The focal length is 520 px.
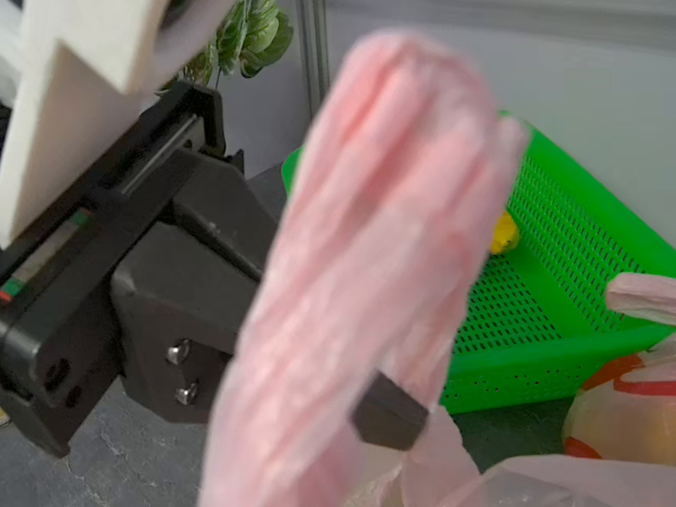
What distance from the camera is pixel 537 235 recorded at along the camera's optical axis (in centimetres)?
56.8

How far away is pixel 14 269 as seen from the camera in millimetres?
96

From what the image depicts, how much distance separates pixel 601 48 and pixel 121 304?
23.87 inches

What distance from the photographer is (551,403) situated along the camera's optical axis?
0.458 meters

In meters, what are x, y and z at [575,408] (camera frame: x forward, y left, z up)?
(0.381, -0.153, -0.100)

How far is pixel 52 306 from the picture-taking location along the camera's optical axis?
0.298 ft

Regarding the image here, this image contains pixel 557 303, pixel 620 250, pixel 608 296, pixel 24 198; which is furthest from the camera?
pixel 557 303

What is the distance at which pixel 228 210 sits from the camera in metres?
0.121

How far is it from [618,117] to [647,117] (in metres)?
0.025

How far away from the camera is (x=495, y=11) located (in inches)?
26.05

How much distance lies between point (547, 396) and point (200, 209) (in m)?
0.388

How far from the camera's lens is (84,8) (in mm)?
62

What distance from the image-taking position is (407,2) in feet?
2.416

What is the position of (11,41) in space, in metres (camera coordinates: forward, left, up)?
(0.069, 0.047, 0.029)

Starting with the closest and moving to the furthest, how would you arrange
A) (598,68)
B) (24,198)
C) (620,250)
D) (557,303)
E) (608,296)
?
(24,198) < (608,296) < (620,250) < (557,303) < (598,68)

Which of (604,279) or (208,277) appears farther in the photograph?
(604,279)

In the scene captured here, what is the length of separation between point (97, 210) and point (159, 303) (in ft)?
0.091

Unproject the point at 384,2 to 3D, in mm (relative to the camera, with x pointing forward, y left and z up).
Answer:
(759, -50, 305)

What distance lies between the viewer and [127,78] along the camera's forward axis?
6.4 cm

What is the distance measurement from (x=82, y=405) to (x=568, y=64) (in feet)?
2.071

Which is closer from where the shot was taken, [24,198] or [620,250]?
[24,198]

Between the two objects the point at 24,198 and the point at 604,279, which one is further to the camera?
the point at 604,279

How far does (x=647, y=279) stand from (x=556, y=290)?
18.2 cm
